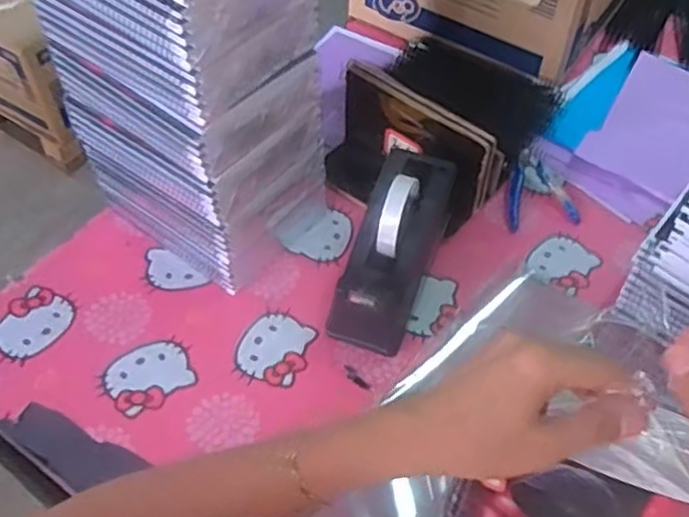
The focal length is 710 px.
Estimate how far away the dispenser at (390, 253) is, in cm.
73.6
